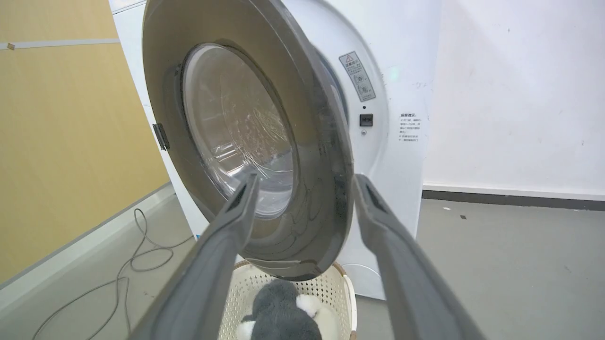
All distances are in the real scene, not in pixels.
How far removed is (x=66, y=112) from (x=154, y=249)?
1.967ft

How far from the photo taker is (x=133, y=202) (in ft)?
3.41

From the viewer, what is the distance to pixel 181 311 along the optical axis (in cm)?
5.4

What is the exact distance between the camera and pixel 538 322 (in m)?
0.48

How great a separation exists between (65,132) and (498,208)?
63.34 inches

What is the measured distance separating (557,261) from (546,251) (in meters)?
0.04

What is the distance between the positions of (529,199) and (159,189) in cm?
156.8

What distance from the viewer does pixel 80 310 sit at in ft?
2.12

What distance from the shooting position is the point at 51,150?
76.6 centimetres

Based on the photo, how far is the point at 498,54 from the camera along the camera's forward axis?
2.140 ft

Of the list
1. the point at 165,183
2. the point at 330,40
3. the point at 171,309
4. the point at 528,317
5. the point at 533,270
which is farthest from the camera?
the point at 165,183

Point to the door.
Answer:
[322, 142]

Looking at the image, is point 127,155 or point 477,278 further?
point 127,155

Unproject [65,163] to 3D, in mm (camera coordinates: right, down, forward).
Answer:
(-867, -23, 806)

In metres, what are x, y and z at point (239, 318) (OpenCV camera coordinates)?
(-0.150, 0.359, 0.550)

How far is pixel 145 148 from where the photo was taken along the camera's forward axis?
3.508ft

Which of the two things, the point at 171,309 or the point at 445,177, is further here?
the point at 445,177

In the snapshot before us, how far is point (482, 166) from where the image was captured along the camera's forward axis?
79.9 cm
